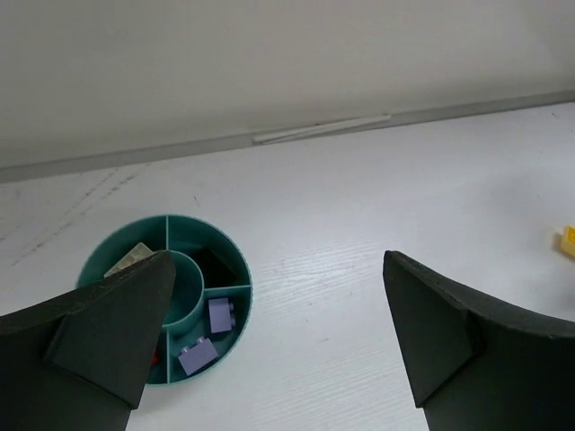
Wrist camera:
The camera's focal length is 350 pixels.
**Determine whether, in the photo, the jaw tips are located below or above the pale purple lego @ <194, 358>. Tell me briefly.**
The jaw tips appear above the pale purple lego @ <194, 358> in the photo.

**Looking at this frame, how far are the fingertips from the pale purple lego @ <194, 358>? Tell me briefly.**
21.7 centimetres, roughly.

